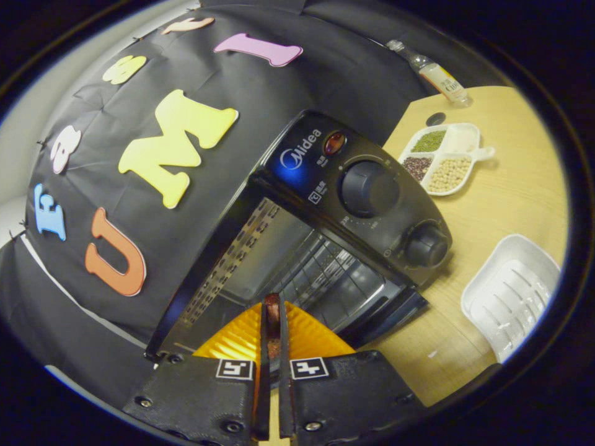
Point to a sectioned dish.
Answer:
(445,162)

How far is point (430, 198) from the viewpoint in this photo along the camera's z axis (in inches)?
4.89

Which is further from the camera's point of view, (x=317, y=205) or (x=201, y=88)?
(x=201, y=88)

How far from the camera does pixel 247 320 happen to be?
0.105 m

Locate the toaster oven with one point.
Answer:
(305, 248)

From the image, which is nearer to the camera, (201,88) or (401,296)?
(401,296)

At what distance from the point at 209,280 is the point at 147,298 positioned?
0.617 metres

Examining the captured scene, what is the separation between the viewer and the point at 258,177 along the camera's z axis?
0.341ft

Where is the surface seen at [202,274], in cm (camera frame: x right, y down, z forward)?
(-6.2, 3.9, 11.8)

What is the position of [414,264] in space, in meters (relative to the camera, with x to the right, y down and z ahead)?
(0.091, 0.035, 0.131)

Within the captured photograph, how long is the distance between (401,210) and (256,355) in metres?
0.126

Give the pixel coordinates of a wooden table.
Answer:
(517, 198)

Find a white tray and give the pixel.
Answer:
[511,297]

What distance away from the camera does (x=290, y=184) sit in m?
0.104

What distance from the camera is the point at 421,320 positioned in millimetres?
140

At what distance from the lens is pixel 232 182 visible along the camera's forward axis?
19.12 inches

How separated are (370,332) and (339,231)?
0.128m

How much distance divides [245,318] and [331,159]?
11.9 cm

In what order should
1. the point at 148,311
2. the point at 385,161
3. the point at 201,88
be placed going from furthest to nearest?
1. the point at 148,311
2. the point at 201,88
3. the point at 385,161

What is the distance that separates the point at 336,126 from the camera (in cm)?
10.0

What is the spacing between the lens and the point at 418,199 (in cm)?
12.0
